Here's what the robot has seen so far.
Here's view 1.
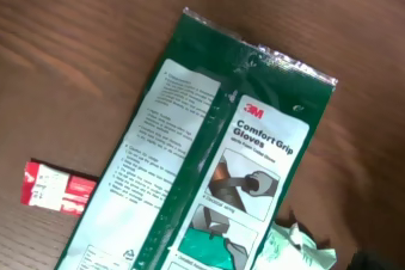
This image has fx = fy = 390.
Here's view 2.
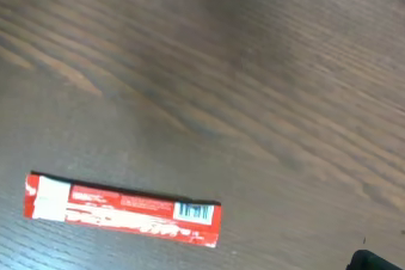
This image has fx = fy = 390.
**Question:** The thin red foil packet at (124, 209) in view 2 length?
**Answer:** Best guess, 16.0 centimeters.

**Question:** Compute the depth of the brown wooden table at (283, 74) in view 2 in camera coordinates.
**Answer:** The brown wooden table at (283, 74) in view 2 sits about 35.0 centimeters away.

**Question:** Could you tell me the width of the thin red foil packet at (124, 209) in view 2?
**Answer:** 3.3 centimeters

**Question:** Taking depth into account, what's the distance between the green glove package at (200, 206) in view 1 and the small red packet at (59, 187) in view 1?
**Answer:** It's about 11.1 centimeters.

